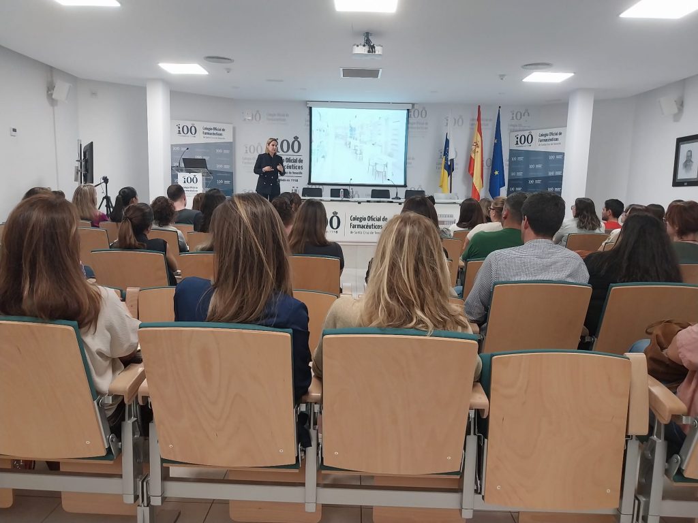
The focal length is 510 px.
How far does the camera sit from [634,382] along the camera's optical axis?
1.46m

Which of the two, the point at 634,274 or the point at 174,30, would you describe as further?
the point at 174,30

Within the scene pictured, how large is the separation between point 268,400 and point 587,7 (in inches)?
202

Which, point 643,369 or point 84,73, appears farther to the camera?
point 84,73

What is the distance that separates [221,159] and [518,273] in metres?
9.32

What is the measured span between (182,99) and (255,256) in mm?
9762

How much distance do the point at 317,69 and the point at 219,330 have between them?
7.17 metres

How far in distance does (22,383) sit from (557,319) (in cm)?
210

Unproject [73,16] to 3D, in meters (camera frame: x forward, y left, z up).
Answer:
(5.66, 3.04, 2.71)

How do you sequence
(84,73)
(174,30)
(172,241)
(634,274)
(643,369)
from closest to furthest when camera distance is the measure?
(643,369)
(634,274)
(172,241)
(174,30)
(84,73)

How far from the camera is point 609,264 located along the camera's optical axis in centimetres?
261

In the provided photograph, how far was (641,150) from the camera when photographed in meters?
9.84

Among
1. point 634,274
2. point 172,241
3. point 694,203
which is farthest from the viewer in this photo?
point 172,241

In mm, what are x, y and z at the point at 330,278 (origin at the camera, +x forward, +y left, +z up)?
(3074, 108, -100)

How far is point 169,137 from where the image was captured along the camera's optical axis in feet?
30.5

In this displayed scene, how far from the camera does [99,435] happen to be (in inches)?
62.1

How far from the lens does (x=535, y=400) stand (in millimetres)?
1446

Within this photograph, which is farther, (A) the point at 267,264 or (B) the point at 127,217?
(B) the point at 127,217

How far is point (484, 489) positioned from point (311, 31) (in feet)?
18.4

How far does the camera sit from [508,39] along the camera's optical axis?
19.8ft

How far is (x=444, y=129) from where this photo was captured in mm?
10992

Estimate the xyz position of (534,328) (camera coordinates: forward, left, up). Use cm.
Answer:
(239, -86, -31)

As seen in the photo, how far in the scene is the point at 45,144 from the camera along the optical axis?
8.09 metres
